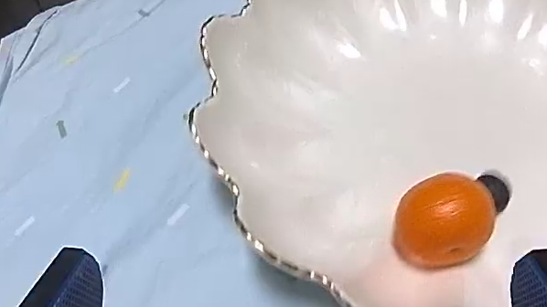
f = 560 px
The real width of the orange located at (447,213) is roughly 47 mm.
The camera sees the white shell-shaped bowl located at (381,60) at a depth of 362 mm.
